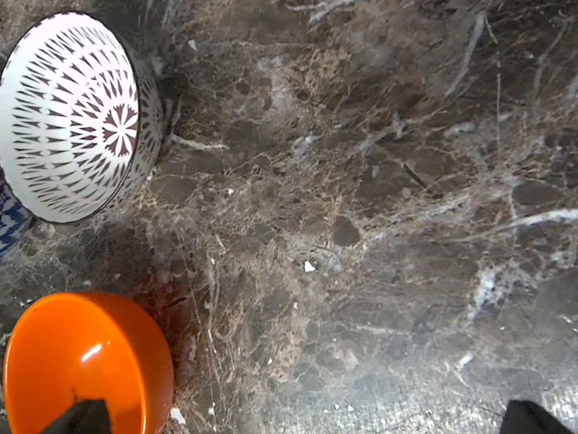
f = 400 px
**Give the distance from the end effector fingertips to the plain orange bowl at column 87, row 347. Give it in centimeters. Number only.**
23.6

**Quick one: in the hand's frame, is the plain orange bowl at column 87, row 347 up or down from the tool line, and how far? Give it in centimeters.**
12.6 down

